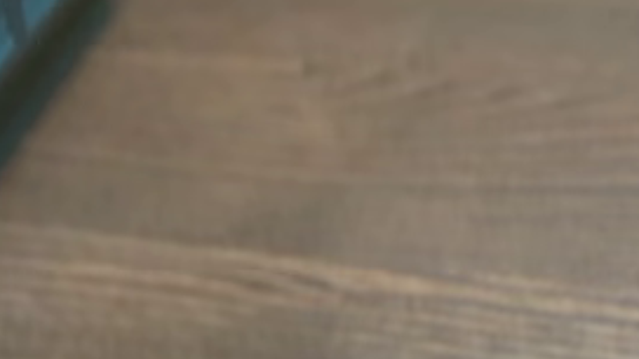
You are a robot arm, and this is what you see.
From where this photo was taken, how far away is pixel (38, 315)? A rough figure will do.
Approx. 26 centimetres
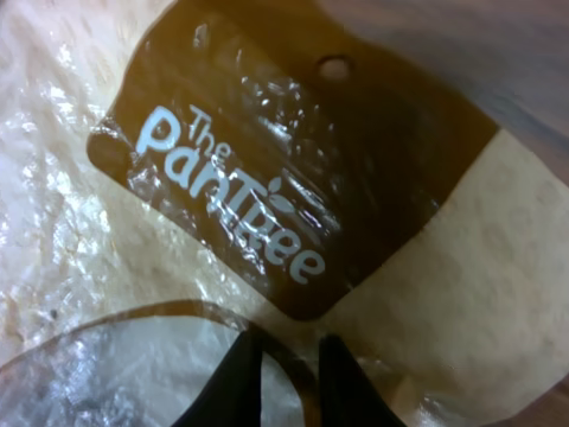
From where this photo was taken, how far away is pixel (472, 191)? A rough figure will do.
Approx. 8 centimetres
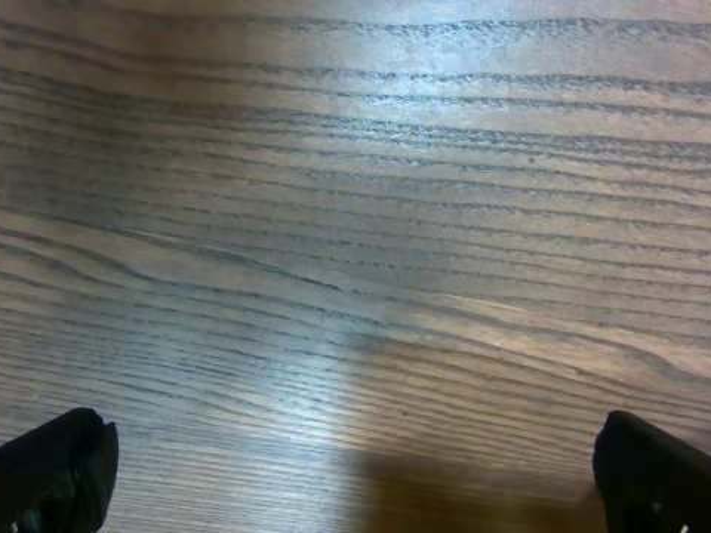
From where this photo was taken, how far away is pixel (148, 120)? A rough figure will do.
Approx. 13 centimetres
